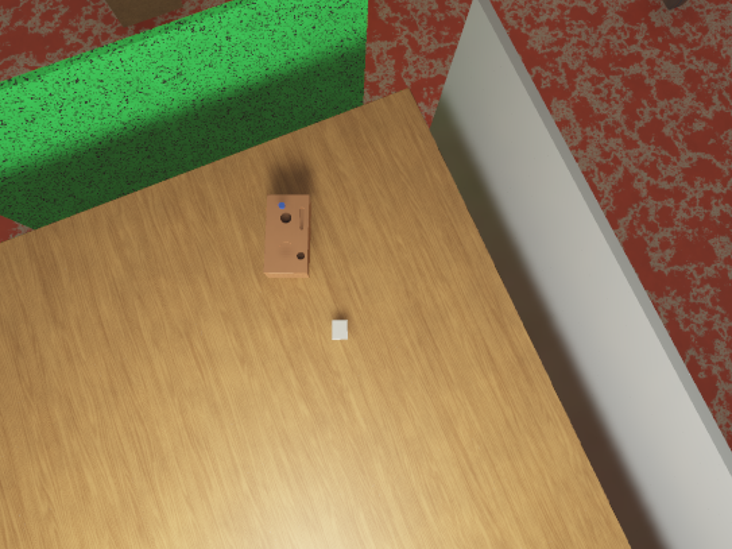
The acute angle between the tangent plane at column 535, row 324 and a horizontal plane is 90°.
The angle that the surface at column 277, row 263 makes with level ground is 0°.
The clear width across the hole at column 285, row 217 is 2.4cm.
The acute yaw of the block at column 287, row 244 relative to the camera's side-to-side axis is 90°.
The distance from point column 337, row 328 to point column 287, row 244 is 20.5cm.
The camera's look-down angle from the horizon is 80°.
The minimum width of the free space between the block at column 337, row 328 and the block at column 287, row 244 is 10.7cm.
